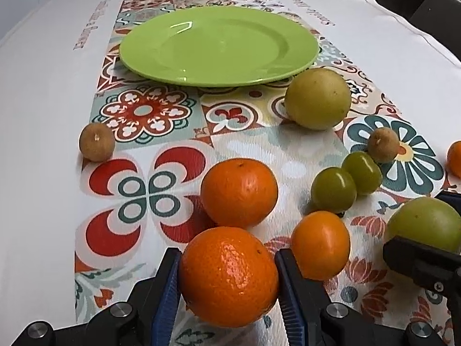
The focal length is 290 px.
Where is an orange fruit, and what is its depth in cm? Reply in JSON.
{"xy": [227, 271], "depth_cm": 9.5}
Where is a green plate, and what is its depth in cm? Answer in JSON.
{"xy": [196, 46], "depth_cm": 30.5}
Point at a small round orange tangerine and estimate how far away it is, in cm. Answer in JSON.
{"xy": [319, 246], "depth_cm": 13.2}
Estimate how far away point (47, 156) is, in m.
0.20
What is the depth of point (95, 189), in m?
0.18
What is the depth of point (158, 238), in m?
0.16
